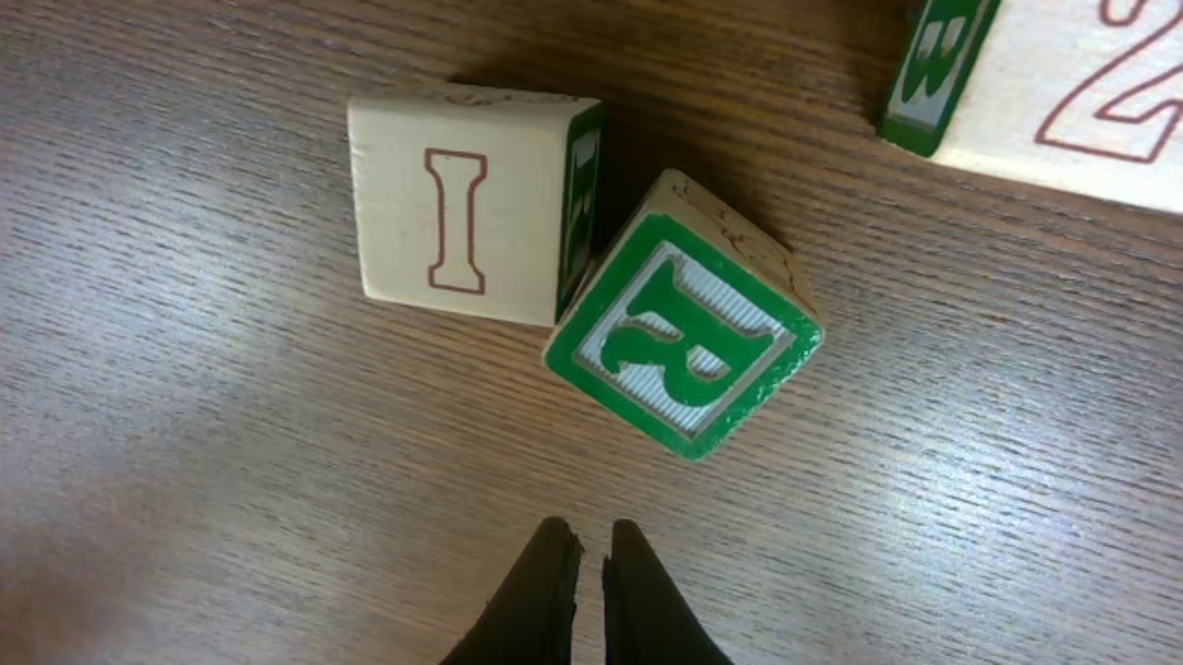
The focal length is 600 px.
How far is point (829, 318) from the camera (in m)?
0.110
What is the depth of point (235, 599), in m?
0.182
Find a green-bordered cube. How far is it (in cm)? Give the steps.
Position in the image: (688, 333)
Edges: (603, 262), (779, 384)
Span in the image = √((779 - 603)² + (384 - 262)²) = 214 px
Actual span ≈ 3.0 cm
Depth = focal length × actual span / span in the image = 600 × 3.0 / 214 = 8.4 cm
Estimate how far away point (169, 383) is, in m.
0.150
